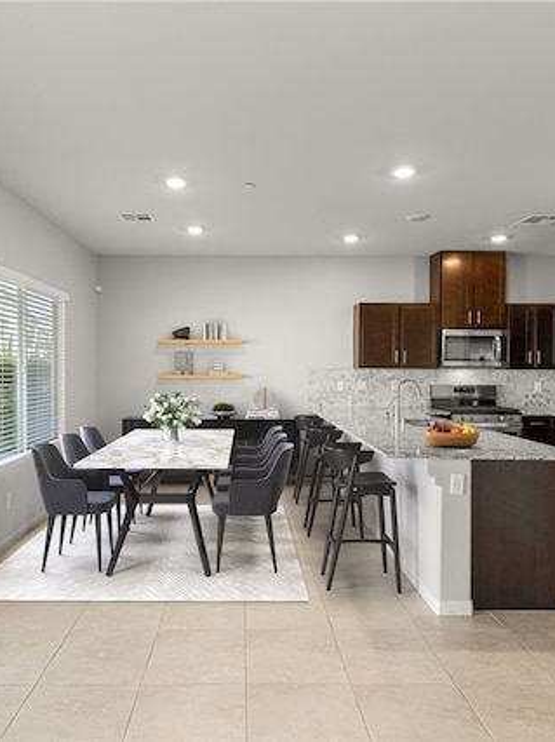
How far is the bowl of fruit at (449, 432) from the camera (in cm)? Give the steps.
Edge pixels: (425, 433), (479, 434)
True size: about 33.0 cm
Apparent size = sqrt((479 - 425)^2 + (434 - 433)^2) = 54 px
Focal length: about 570 px
Distance from the camera = focal length * true size / apparent size = 570 * 33.0 / 54 = 348.3 cm
